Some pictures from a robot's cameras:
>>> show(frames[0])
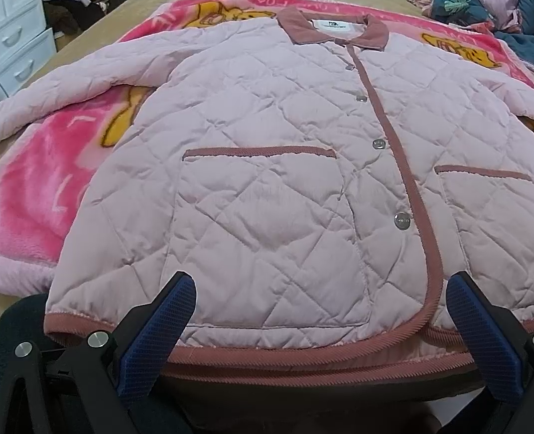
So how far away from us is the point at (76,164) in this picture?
The point at (76,164) sits about 31.7 cm away.
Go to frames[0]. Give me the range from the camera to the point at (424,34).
62.6 cm or so.
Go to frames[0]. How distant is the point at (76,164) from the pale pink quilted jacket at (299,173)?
Looks like 26.8 cm.
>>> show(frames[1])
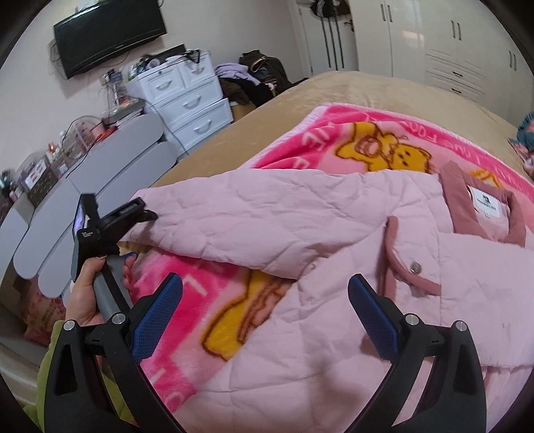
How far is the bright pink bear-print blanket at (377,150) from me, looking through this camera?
Close to 37.8 cm.
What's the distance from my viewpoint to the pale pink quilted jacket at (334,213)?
I'd say 25.3 cm.
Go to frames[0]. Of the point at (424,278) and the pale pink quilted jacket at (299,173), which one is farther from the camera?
The pale pink quilted jacket at (299,173), I'd say.
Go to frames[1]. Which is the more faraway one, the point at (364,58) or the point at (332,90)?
The point at (364,58) is deeper.
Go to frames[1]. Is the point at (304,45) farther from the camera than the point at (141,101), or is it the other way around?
The point at (304,45) is the more distant one.
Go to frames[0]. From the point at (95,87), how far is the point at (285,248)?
roughly 38.1 cm
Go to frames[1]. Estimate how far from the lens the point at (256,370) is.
Estimated at 15.4 cm.
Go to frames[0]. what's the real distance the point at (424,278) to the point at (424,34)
It comes to 73.3 cm.
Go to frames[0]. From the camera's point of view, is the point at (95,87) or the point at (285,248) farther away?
The point at (95,87), I'd say.
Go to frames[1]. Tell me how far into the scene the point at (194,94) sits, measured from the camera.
Depth: 110.6 cm.
